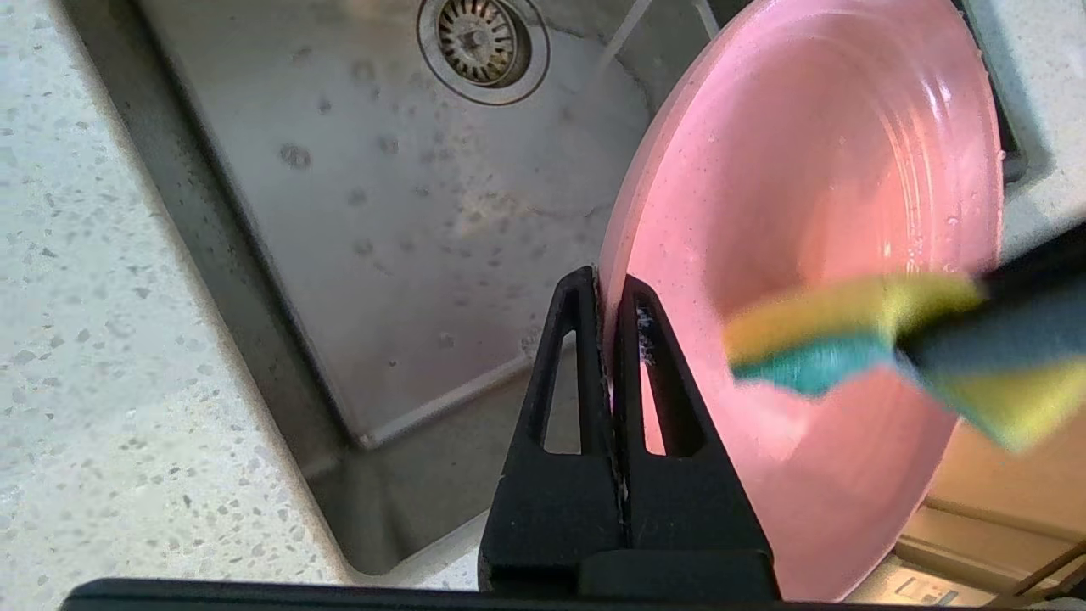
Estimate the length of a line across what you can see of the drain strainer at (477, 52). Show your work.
True span ≈ 10.7 cm
Opposite edges: (422, 52), (548, 52)
Span in the image = 548 − 422 = 126 px
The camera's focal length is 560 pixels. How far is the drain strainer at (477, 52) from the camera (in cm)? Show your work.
Distance from the camera = focal length × true span ÷ span in the image = 560 × 10.7 ÷ 126 = 47.6 cm
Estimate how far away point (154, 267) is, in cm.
19.0
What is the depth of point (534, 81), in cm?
46.4
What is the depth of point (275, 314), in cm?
36.7
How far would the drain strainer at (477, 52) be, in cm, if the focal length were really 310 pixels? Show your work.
Distance from the camera = focal length × true span ÷ span in the image = 310 × 10.7 ÷ 126 = 26.3 cm
